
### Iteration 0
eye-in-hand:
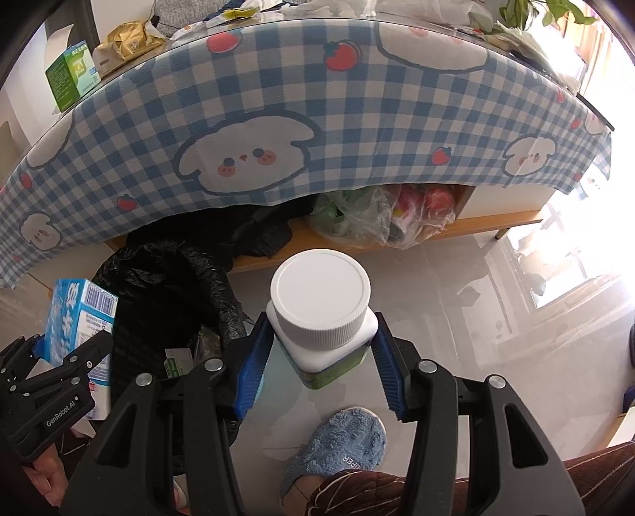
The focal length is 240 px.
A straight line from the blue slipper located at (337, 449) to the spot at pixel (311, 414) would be 0.091 m long.
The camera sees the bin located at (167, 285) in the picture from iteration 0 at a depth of 0.307 m.

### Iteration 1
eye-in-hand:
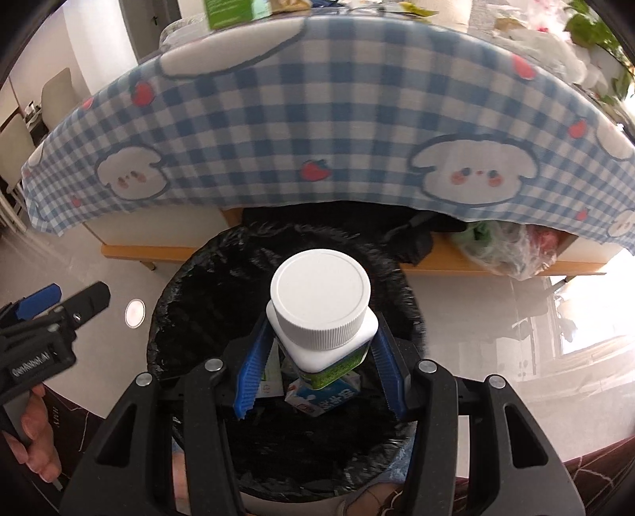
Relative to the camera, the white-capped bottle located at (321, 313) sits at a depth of 0.081 m.

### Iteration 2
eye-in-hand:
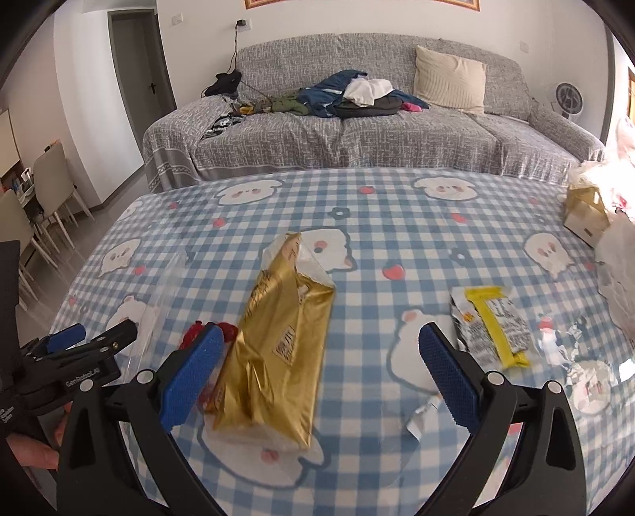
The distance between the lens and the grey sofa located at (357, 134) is 0.800 m.
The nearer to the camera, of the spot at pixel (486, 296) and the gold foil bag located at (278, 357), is the gold foil bag located at (278, 357).

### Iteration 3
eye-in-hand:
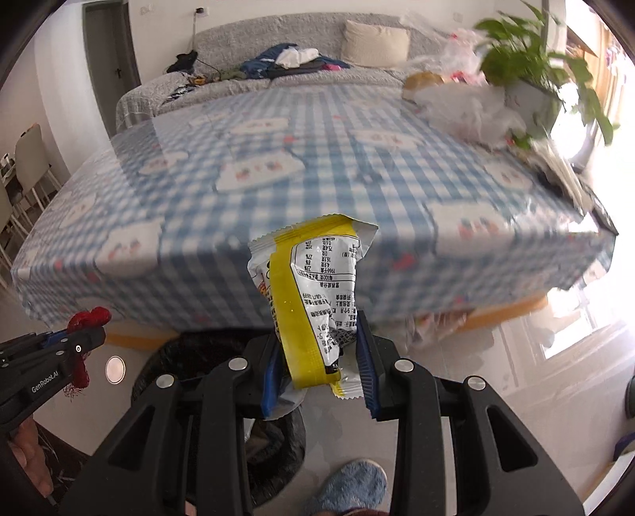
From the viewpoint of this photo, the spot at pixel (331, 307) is 0.102 m away.
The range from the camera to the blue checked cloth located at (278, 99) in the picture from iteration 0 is 0.145 m.
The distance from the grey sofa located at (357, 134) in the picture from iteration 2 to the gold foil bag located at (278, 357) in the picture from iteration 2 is 0.836 m.

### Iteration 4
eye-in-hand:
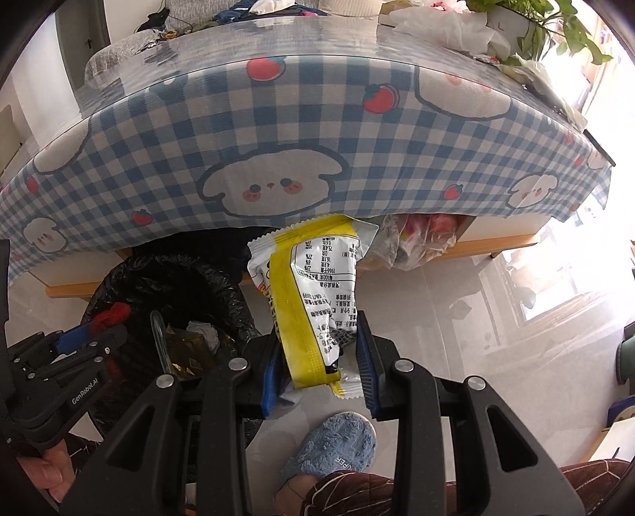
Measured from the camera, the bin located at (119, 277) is 0.246 m away.

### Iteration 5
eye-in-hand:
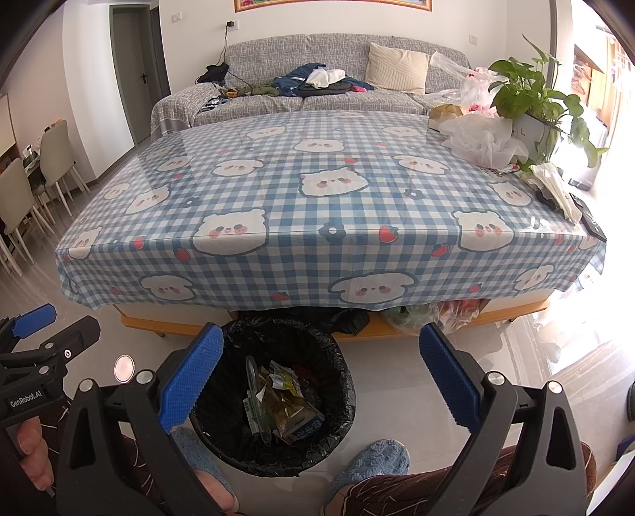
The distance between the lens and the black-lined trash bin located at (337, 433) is 0.289 m.
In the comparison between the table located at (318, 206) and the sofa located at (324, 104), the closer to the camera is the table.
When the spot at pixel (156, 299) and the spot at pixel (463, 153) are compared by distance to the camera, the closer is the spot at pixel (156, 299).
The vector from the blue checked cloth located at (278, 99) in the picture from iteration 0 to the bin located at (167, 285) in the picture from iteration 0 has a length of 0.299 m.
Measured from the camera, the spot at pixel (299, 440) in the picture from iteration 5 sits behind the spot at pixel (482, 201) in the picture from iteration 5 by 0.100 m.
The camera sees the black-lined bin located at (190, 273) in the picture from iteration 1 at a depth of 0.246 m.
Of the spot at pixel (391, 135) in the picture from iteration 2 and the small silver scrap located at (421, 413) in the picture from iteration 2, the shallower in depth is the small silver scrap located at (421, 413) in the picture from iteration 2.
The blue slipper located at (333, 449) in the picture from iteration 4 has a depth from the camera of 0.332 m.
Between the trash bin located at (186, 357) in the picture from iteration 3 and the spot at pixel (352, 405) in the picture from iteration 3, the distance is 0.377 m.
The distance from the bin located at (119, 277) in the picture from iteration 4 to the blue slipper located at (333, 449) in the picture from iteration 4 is 0.434 m.
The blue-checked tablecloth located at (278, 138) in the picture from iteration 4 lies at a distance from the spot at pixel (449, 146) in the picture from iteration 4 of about 0.144 m.
